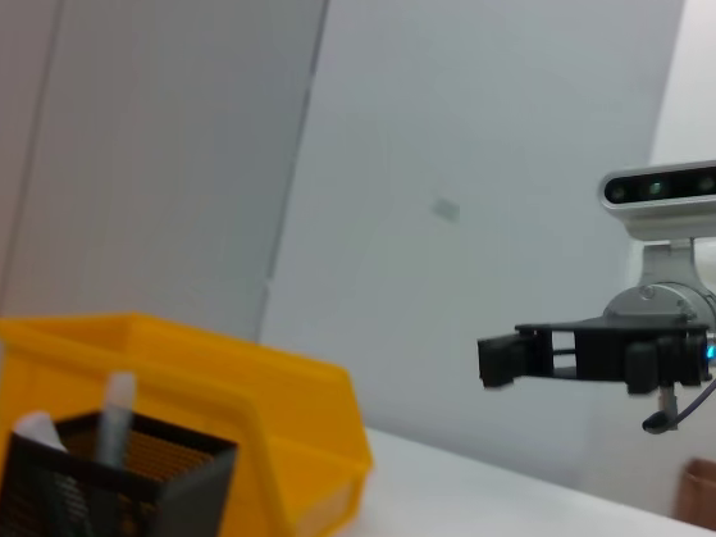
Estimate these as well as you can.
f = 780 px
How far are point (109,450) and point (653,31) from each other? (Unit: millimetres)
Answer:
700 mm.
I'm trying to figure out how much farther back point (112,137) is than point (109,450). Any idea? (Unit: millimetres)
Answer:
273 mm.
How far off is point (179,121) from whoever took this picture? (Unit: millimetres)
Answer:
721 mm.
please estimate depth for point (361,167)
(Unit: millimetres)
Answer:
915 mm.
